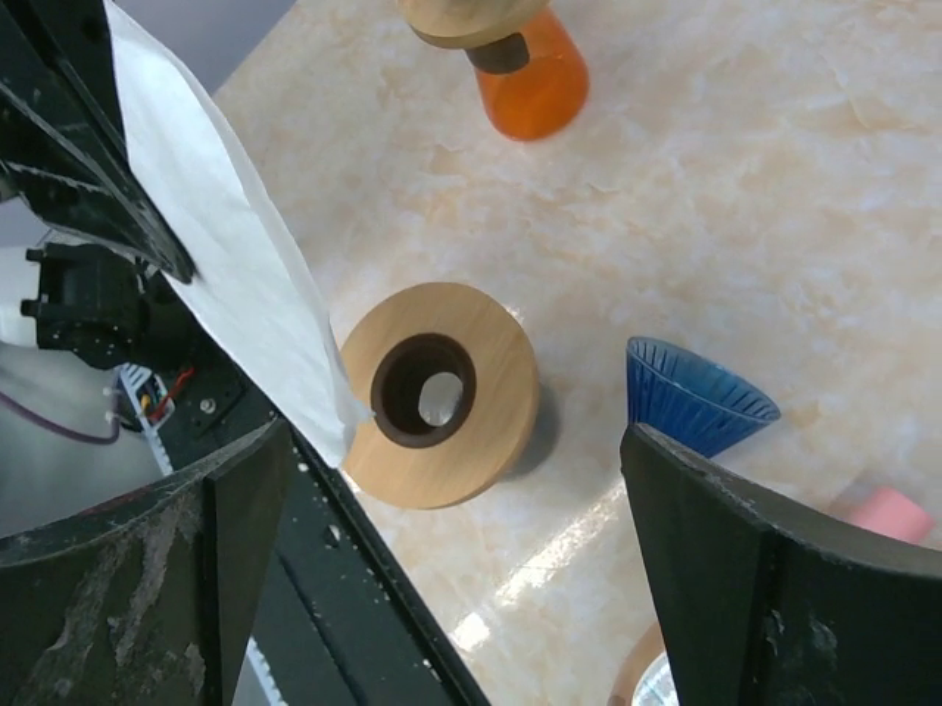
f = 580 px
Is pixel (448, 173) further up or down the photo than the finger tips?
Up
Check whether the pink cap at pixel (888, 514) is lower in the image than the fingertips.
Yep
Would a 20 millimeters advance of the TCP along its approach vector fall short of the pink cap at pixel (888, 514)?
Yep
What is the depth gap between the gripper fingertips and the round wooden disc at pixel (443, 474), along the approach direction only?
5.7 centimeters
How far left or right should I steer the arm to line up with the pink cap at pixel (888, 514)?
Right 22.0 centimeters
